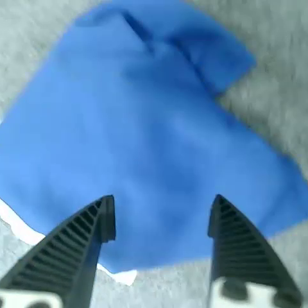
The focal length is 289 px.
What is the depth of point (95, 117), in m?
0.241
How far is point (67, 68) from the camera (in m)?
0.246
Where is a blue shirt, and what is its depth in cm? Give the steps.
Location: (139, 129)
Opposite edges: (71, 25), (178, 262)
Size in the image = √((178 − 71)² + (262 − 25)²) = 260 px
True size ≈ 22.8 cm
Distance = focal length × true size ÷ size in the image = 289 × 22.8 ÷ 260 = 25.3 cm
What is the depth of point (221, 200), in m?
0.123
